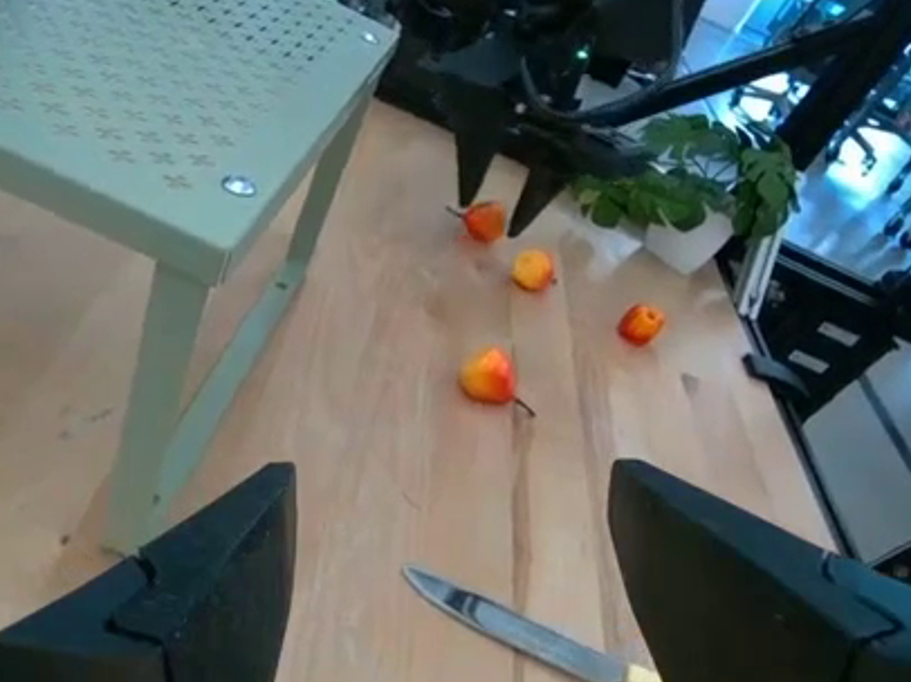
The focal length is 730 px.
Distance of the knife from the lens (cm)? Roughly 31.3 centimeters from the viewpoint.
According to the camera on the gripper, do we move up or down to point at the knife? The gripper should go down.
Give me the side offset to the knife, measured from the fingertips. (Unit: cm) Around 3.8 centimeters right.
